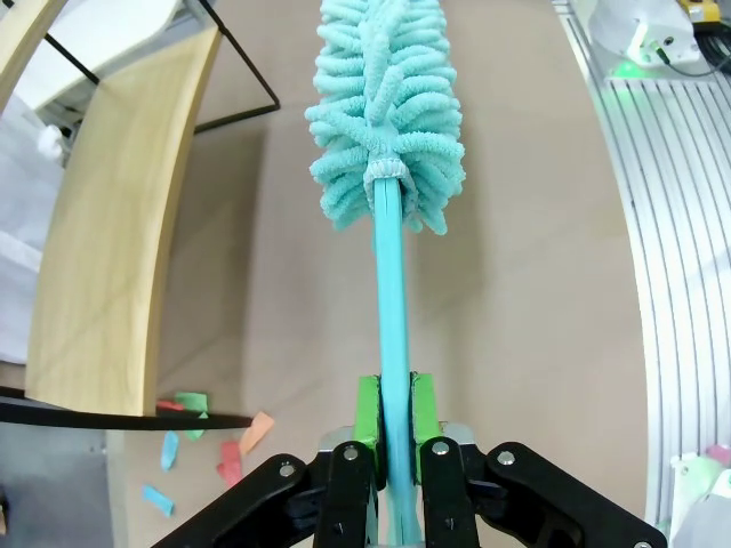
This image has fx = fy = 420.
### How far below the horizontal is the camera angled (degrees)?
67°

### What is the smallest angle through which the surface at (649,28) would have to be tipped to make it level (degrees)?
67°

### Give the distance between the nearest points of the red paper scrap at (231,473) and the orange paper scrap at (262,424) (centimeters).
1 centimetre

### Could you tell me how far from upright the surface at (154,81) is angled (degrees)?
90°

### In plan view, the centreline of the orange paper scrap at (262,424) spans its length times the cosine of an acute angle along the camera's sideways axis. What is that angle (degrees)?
52°

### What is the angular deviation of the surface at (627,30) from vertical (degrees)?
14°

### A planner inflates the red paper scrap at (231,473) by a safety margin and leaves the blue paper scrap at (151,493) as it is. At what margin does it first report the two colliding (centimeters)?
9 centimetres

